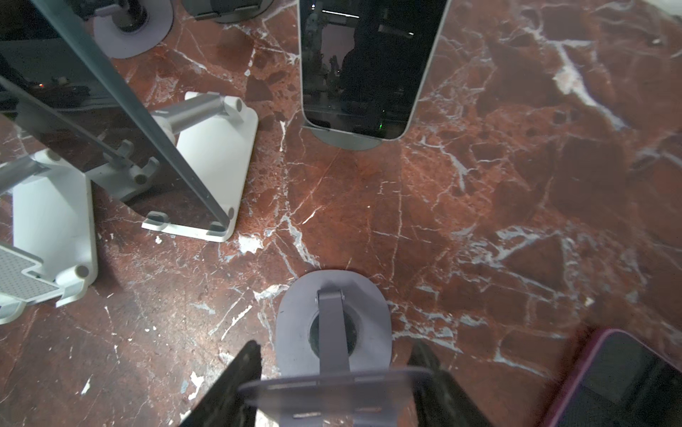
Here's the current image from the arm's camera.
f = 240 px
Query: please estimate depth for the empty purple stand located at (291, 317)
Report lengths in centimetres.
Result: approximately 17.6 centimetres
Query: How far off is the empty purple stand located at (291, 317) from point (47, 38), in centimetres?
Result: approximately 16.8 centimetres
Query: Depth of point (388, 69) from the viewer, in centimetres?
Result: approximately 13.2 centimetres
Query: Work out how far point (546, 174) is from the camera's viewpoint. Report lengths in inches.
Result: approximately 7.4 inches
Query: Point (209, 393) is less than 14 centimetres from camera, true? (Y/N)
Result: Y
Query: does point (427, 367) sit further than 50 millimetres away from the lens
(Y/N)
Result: Y
